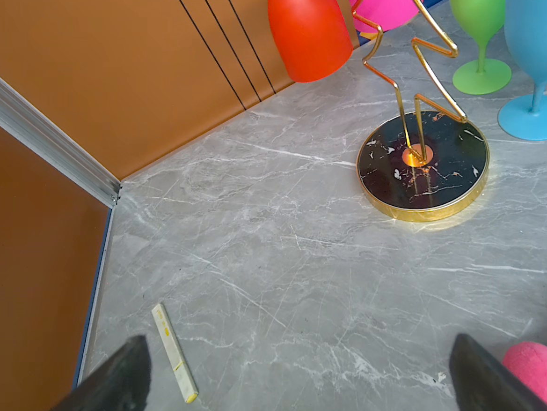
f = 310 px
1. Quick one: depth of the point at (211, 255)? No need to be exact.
0.47 metres
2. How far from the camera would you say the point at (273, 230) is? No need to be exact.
0.44 metres
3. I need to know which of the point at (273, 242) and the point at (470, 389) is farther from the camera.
the point at (273, 242)
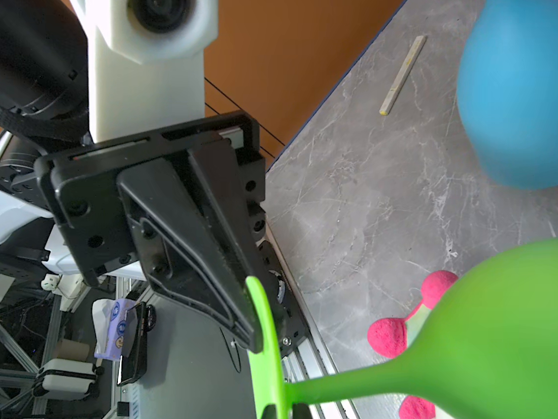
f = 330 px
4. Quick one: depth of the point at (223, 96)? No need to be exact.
0.67 metres
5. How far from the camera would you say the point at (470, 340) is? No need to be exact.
0.10 metres
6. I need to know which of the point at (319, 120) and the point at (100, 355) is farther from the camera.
the point at (100, 355)
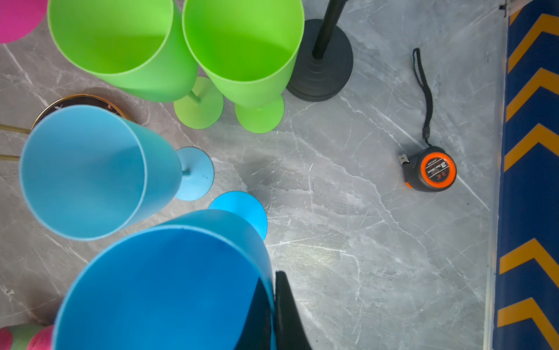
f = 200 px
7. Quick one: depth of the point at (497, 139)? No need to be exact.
0.30 metres
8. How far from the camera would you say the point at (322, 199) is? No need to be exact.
0.29 metres
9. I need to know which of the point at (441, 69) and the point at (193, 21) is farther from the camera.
the point at (441, 69)
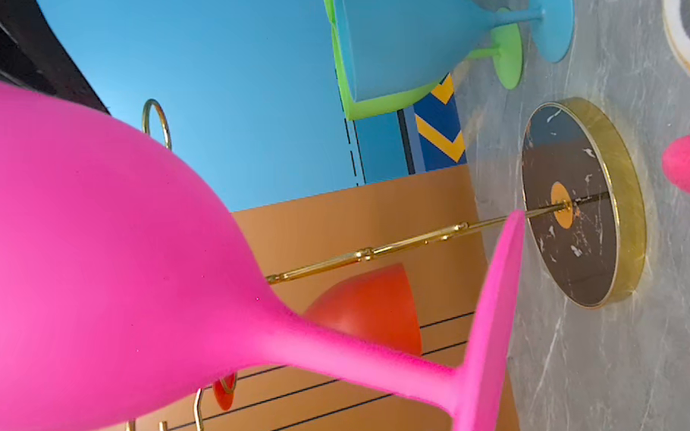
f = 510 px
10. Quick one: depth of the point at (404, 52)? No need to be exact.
0.34 metres
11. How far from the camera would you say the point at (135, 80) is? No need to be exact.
0.73 metres
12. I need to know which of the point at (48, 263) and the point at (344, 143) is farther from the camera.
the point at (344, 143)
